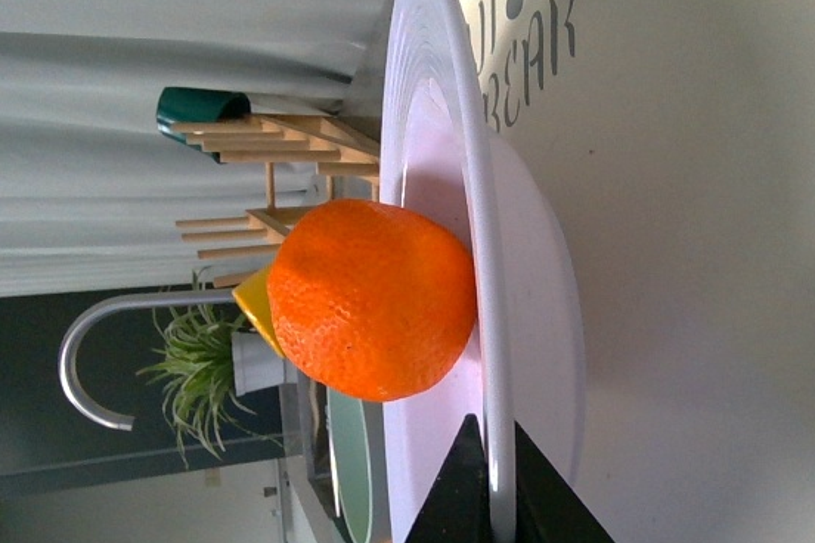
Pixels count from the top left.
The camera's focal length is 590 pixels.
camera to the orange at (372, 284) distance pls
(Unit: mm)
155 mm
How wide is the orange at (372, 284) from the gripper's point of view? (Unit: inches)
2.3 in
